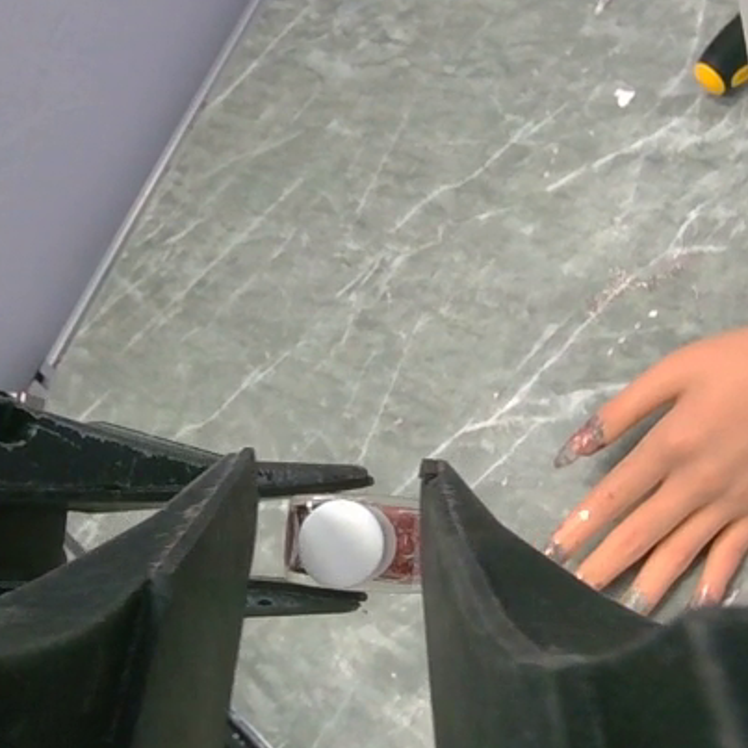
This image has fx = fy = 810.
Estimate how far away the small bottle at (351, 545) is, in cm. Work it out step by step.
True size ~ 1.8 cm
Edges: (351, 498), (351, 587)
Size in the image = 587 - 498 = 89 px
Depth = focal length * true size / size in the image = 810 * 1.8 / 89 = 16.4 cm
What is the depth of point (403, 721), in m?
0.434
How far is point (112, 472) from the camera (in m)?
0.159
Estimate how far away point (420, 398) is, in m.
0.483
